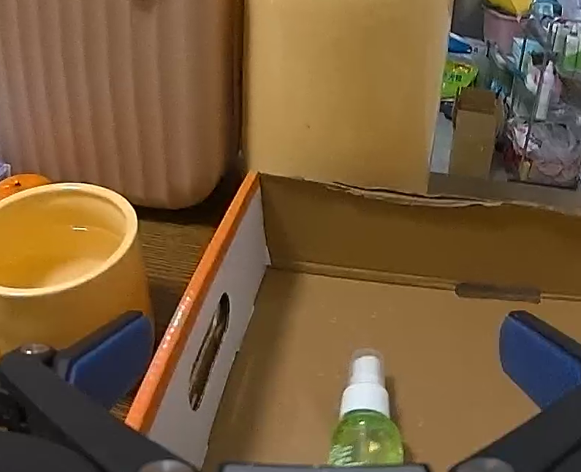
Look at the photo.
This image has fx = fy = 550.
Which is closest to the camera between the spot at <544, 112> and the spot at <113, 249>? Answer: the spot at <113, 249>
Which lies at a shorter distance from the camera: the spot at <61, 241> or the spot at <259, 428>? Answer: the spot at <259, 428>
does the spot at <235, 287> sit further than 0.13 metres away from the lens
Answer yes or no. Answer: yes
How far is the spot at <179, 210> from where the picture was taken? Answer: 0.411 metres
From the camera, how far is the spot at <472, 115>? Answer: 1.909 metres
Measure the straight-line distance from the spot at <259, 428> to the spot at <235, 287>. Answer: 0.075 metres
